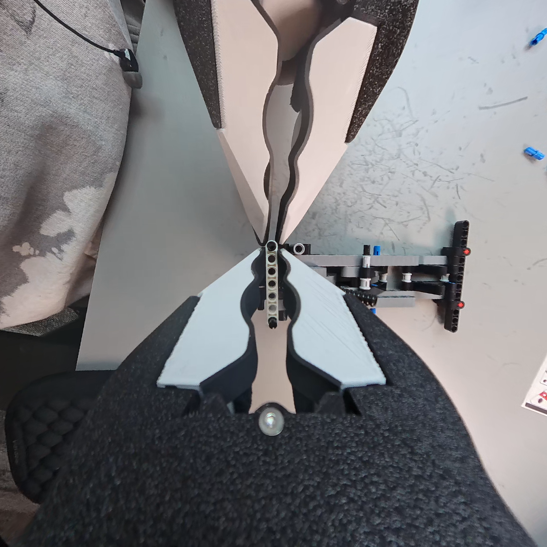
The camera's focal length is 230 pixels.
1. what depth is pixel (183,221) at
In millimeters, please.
I'd say 205 millimeters.
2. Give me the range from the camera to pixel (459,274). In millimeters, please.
Pixel (459,274) sits about 208 millimeters away.
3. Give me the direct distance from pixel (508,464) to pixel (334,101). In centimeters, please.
Around 39.2 centimeters.
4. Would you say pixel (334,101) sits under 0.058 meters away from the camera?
No.
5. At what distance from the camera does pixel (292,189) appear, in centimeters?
About 12.4 centimeters.
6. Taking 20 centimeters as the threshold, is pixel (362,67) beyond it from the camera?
No.
